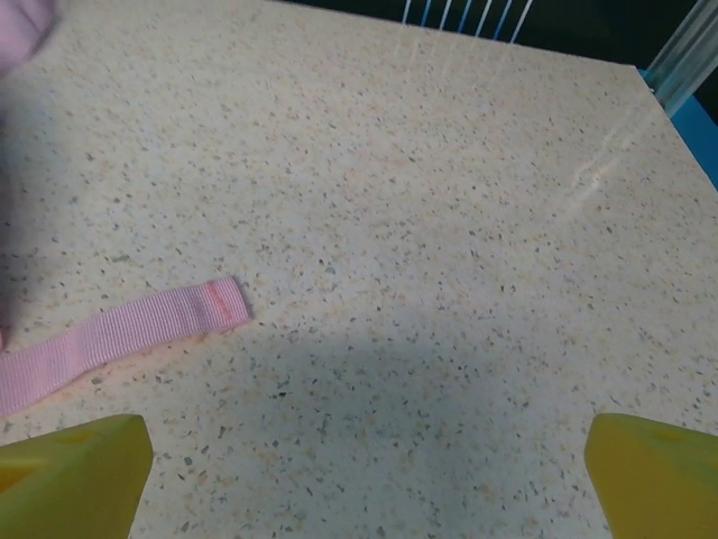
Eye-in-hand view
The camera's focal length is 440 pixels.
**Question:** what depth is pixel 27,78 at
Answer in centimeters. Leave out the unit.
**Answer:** 27

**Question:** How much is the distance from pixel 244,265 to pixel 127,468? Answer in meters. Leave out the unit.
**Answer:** 0.14

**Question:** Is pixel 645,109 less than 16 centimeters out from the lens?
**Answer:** No.

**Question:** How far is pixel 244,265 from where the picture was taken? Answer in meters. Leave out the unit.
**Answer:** 0.22

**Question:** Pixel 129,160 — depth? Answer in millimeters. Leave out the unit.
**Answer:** 246

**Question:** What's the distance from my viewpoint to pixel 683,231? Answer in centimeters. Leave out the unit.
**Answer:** 30

